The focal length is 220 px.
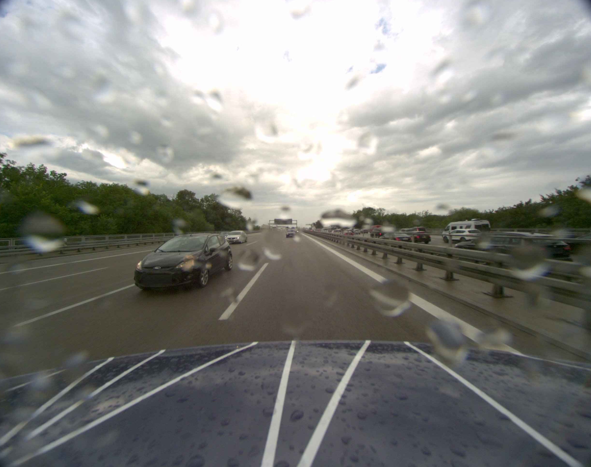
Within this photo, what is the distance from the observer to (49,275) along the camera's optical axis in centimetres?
905

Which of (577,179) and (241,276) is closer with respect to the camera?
(241,276)

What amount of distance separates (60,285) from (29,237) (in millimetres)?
18870

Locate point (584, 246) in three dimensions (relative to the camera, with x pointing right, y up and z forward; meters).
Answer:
(5.27, -0.24, 4.02)

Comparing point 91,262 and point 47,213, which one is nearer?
point 91,262

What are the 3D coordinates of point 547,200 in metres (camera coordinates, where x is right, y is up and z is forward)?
(48.31, 6.39, 42.14)

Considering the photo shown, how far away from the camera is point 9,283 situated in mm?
7654

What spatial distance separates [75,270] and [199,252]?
7975mm

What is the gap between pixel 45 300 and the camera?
560 centimetres

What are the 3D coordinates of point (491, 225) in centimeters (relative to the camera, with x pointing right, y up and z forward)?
(2270, 93, 2548)

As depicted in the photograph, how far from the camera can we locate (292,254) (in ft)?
44.9

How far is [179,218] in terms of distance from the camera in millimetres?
38387

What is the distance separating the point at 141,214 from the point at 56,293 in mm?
29417

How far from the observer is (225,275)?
8035 millimetres

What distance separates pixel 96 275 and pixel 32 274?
3.31m

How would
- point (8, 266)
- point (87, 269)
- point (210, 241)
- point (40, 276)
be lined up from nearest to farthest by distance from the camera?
point (210, 241) < point (40, 276) < point (87, 269) < point (8, 266)

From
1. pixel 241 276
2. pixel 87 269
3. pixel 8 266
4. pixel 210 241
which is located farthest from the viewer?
pixel 8 266

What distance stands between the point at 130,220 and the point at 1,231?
68.5ft

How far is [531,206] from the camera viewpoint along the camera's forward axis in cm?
4006

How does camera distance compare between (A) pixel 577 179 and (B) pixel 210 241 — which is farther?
(A) pixel 577 179

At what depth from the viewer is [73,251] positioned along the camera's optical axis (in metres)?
18.4

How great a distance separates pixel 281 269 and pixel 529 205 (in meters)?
53.8

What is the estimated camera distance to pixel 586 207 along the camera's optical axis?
92.7 feet
